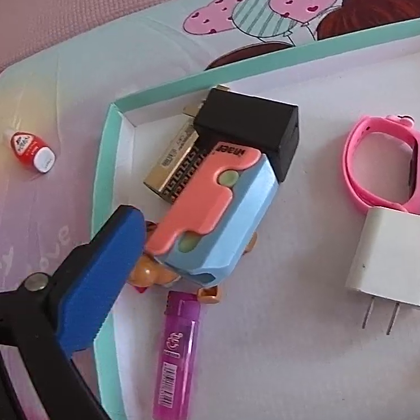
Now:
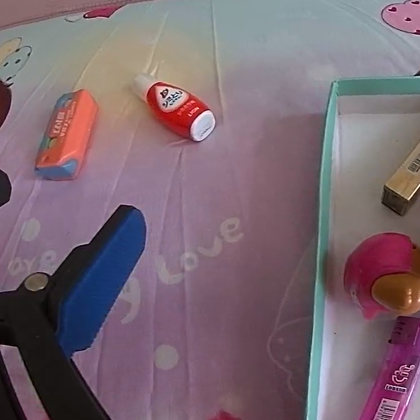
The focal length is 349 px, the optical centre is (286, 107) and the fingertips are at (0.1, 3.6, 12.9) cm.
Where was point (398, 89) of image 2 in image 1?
[167, 94]
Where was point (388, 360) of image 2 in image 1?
[164, 330]
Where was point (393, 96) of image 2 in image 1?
[166, 101]
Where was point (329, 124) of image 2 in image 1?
[106, 141]
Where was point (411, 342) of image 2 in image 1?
[176, 313]
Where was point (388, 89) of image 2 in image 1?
[159, 96]
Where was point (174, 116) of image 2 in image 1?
[25, 157]
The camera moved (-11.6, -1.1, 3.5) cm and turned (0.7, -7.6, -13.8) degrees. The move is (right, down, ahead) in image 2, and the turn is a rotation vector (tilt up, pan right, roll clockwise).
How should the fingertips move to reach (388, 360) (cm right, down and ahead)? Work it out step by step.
Same point in image 1: (164, 330)
Lens distortion: too large to triangulate
Depth by eye ≈ 12.1 cm
Right of the camera ≈ 4.5 cm
Down from the camera ≈ 11.3 cm
From the fingertips = (right, down, depth) - fingertips = (4.5, 11.3, 12.1) - (0.1, 3.6, 12.9) = (4.4, 7.7, -0.8) cm
If I closed now, would that point be between the fingertips? no
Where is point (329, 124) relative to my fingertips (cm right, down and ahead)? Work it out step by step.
Same point in image 1: (106, 141)
Lens distortion: too large to triangulate
Depth by eye ≈ 18.5 cm
Right of the camera = (x - centre x) * depth / focal length = (329 - 286) * 18.5 / 349 = 2.3 cm
Down from the camera = (y - centre y) * depth / focal length = (124 - 107) * 18.5 / 349 = 0.9 cm
From the fingertips = (right, down, depth) - fingertips = (2.3, 0.9, 18.5) - (0.1, 3.6, 12.9) = (2.2, -2.7, 5.6) cm
If I closed now, would that point be between the fingertips? no
